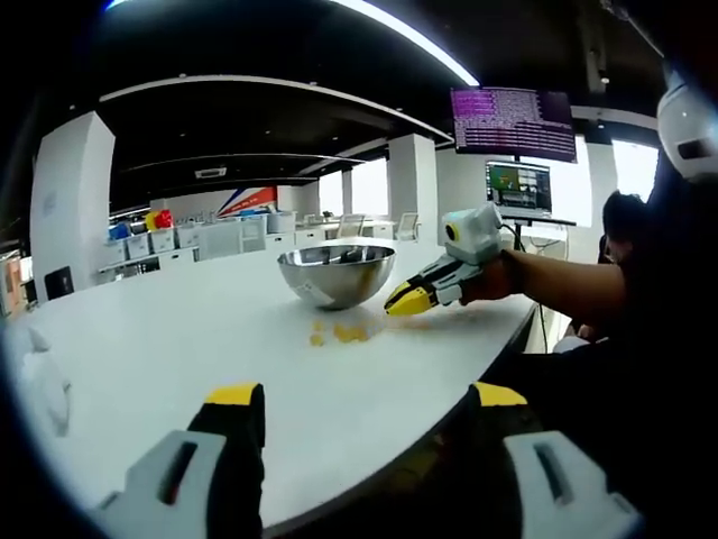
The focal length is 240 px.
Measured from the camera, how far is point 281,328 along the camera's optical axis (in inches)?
12.85

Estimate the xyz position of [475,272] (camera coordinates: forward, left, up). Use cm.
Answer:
(29.3, -14.2, 0.2)

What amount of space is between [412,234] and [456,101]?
3029 mm

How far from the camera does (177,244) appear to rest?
1878mm

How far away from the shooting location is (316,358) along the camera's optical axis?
0.830 feet

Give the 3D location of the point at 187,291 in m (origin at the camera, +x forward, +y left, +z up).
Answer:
(0.502, 0.482, -0.047)

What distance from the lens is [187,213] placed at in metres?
5.749

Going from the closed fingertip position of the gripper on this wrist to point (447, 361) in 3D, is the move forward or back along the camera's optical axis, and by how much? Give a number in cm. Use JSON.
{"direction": "forward", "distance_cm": 11.3}

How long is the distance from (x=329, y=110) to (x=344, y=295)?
396.9 centimetres

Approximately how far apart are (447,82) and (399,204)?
272.7cm

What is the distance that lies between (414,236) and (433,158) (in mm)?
2007

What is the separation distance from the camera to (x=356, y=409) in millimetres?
177

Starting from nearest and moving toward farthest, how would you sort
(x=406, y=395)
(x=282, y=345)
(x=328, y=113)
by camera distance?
(x=406, y=395), (x=282, y=345), (x=328, y=113)

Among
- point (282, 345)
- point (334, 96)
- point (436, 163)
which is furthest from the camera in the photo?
point (436, 163)

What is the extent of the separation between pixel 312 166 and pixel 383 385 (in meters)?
6.568

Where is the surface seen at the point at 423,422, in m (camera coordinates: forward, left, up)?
(0.158, -0.044, -0.118)

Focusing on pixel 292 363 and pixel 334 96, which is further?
pixel 334 96

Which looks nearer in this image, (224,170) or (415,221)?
(415,221)

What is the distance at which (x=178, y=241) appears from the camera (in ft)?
6.148

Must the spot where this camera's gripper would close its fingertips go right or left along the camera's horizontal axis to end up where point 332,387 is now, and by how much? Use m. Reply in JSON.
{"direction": "left", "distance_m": 0.031}

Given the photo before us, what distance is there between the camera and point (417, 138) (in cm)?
416.8

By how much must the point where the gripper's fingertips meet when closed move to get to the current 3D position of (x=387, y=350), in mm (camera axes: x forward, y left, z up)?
(144, -26, -40)

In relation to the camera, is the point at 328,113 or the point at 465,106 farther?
the point at 328,113

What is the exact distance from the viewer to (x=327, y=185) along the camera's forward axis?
5.944m

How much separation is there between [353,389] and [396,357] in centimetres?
6.9

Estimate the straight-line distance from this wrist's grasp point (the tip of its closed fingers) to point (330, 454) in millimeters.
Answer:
80

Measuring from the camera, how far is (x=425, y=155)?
4.383 metres
